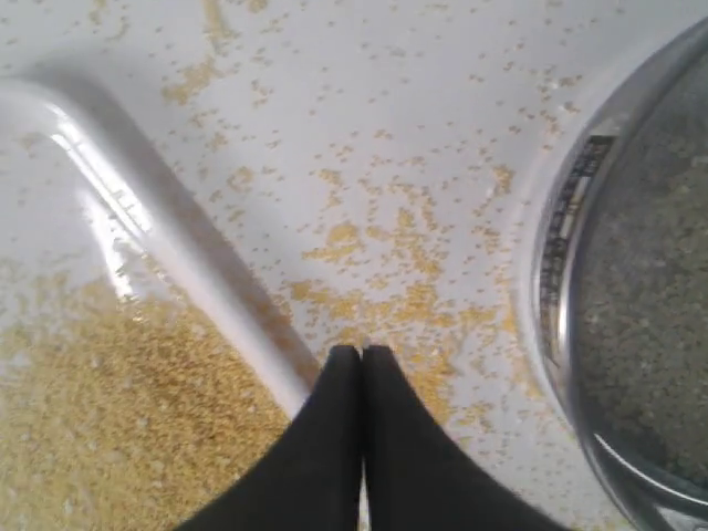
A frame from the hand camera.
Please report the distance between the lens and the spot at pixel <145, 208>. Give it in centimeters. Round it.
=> 19
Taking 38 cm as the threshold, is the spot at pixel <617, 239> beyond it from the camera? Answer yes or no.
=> No
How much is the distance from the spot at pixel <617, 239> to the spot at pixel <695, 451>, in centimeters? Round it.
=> 9
